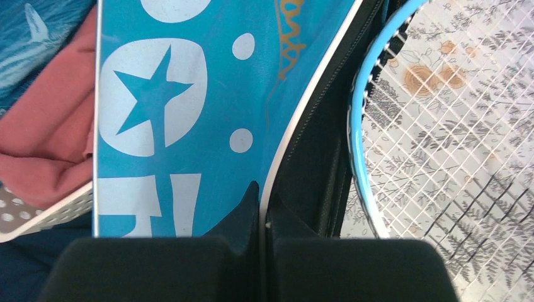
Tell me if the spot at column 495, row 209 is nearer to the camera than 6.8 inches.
no
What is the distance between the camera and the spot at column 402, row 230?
11.8 inches
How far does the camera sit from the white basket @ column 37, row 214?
9.0 inches
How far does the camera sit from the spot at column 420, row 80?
12.8 inches
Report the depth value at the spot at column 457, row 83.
12.7 inches
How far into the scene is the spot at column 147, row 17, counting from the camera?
7.8 inches
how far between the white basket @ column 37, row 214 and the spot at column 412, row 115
15.3 inches
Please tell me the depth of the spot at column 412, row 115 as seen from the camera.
12.5 inches
